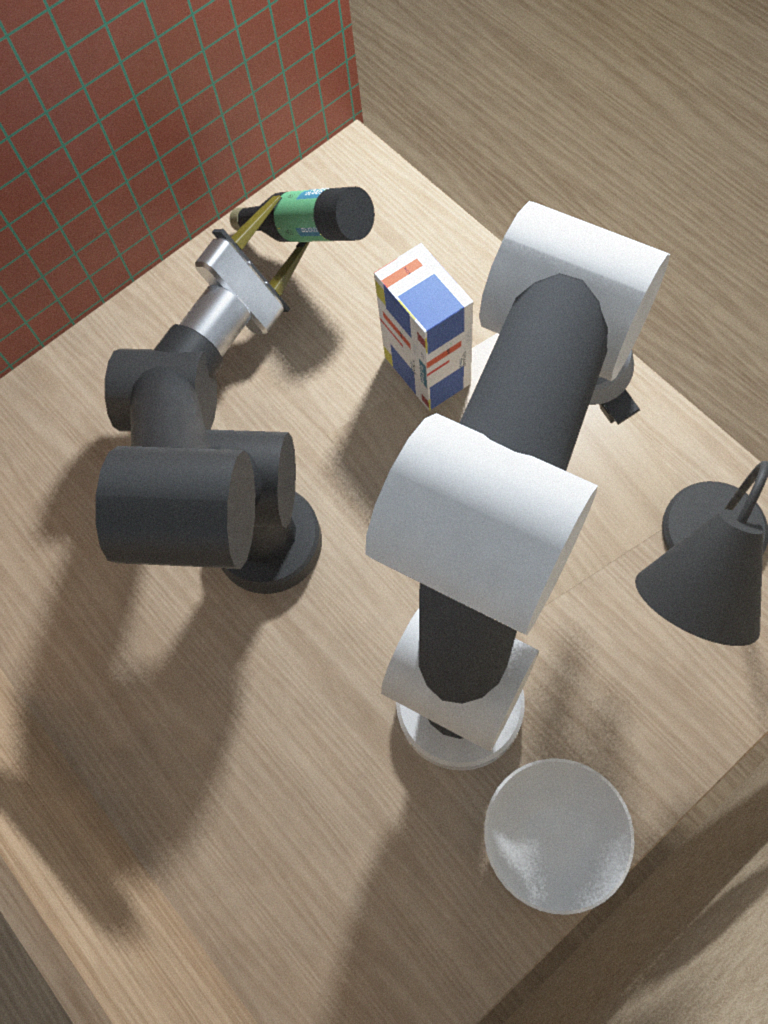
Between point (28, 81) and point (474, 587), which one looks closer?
point (474, 587)

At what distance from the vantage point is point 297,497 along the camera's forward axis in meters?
1.13

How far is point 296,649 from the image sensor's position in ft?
3.60

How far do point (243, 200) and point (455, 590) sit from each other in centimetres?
91.1

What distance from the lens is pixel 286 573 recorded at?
1.09 m

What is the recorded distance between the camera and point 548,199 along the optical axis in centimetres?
214.9

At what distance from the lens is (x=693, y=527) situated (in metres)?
1.10

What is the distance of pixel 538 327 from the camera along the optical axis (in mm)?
676

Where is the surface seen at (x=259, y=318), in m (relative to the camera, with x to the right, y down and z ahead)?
(-0.150, -0.233, 1.181)

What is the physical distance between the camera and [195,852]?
3.354ft

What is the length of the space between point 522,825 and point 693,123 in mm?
1775

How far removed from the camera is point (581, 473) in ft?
3.78

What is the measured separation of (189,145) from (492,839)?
2.870ft

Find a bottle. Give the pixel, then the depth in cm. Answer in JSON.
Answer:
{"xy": [314, 215], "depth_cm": 113.5}

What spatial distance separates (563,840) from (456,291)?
1.908ft

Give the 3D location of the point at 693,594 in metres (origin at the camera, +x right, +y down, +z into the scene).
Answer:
(0.266, 0.071, 0.843)

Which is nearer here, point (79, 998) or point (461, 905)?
point (79, 998)

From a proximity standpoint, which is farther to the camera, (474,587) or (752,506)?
(752,506)
